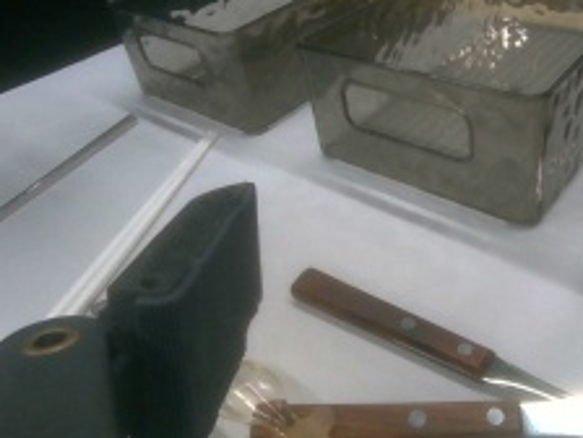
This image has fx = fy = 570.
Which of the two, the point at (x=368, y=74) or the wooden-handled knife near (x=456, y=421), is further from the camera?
The point at (x=368, y=74), it's more distant.
